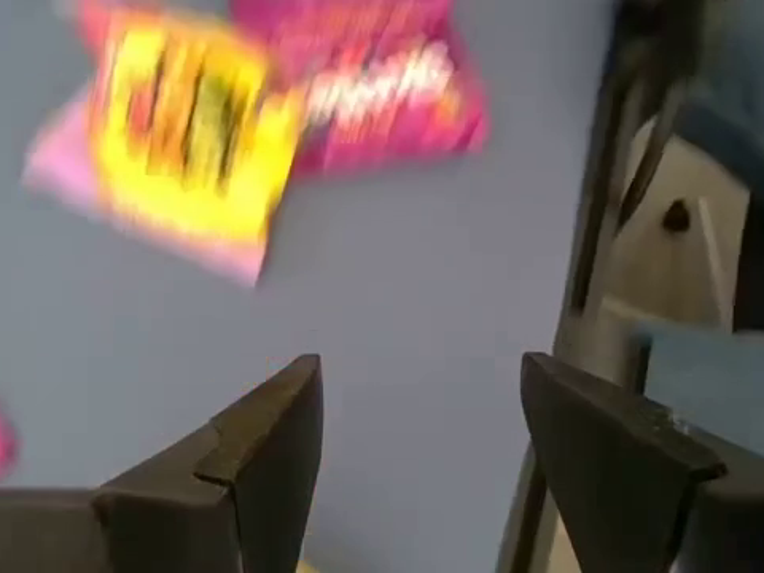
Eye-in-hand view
Vertical misalignment, gripper frame, to the magenta packet at (370,53): how much and which way?
Answer: Just 72 mm up.
Before grasping the magenta packet at (370,53), does the gripper need to go left? Answer yes or no.
Answer: Yes.
What's the approach distance from the fingertips to the magenta packet at (370,53)?
Answer: 100 mm ahead.
